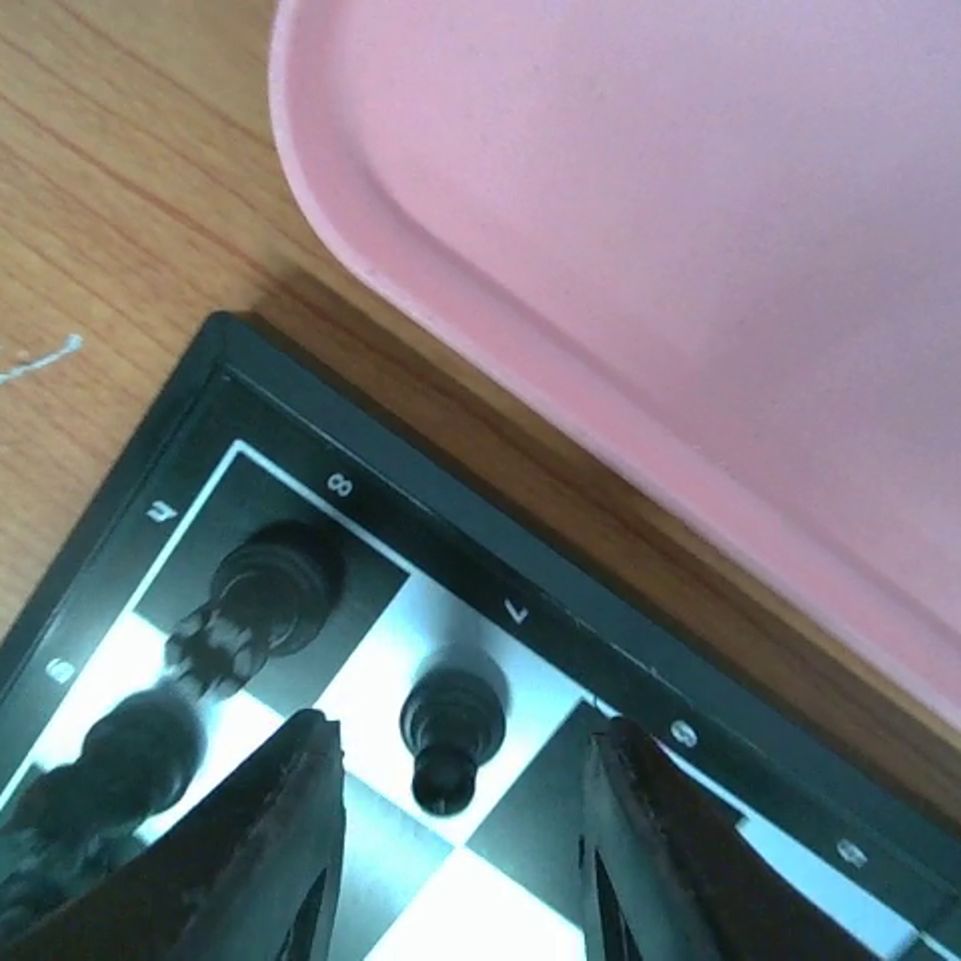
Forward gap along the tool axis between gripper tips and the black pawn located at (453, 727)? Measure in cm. 1.3 centimetres in the pointing direction.
